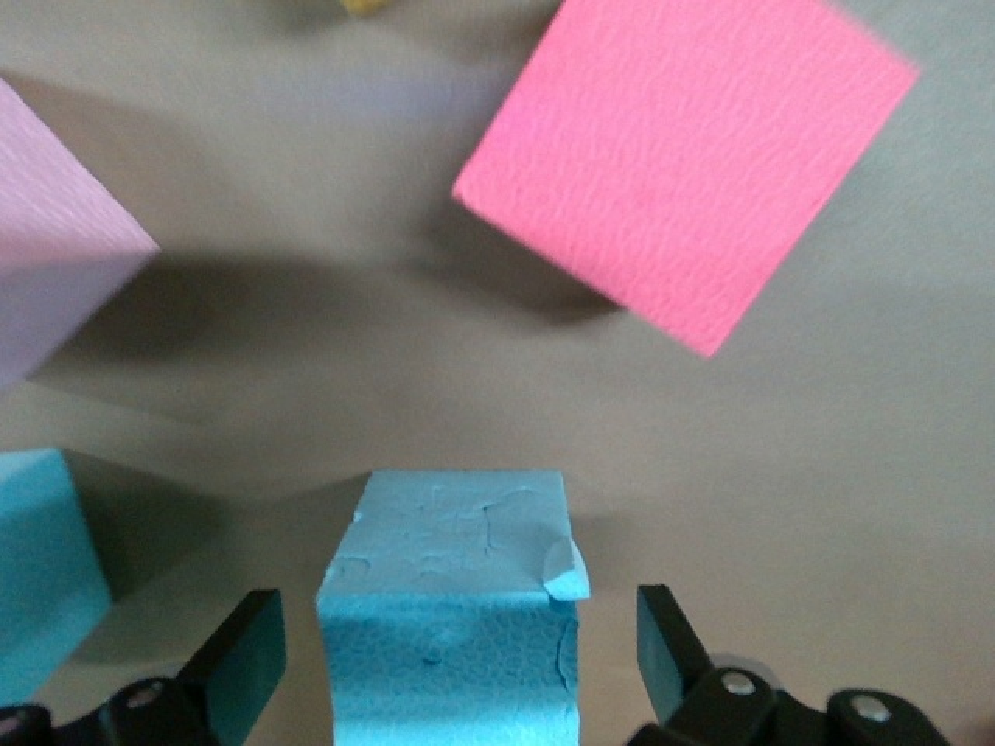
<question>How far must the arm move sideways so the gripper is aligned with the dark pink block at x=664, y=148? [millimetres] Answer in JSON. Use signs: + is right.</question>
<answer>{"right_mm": 39}</answer>
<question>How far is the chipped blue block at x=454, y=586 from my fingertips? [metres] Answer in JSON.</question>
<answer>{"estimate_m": 0.037}</answer>
